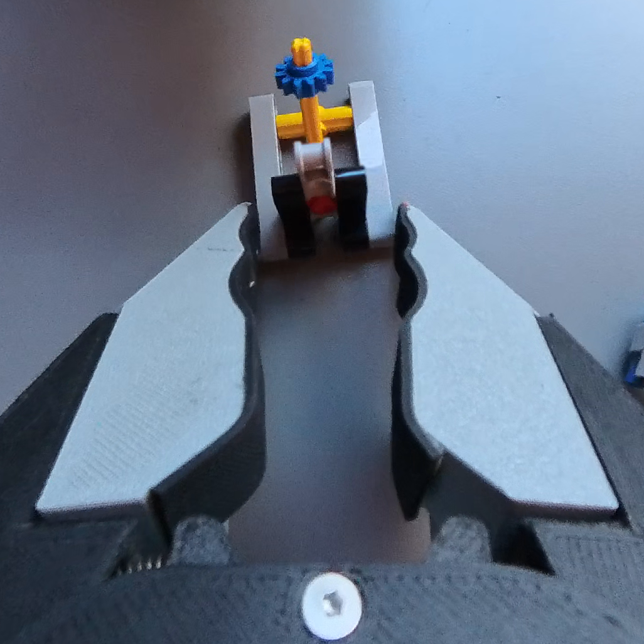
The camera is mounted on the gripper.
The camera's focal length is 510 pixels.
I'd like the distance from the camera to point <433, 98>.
Its depth is about 156 millimeters.
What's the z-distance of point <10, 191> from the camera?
Its depth is about 166 millimeters.
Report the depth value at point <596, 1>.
It's 155 millimeters away.
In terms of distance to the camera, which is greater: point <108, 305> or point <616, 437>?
Point <108, 305> is further away.
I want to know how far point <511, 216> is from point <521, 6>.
Approximately 76 millimeters.
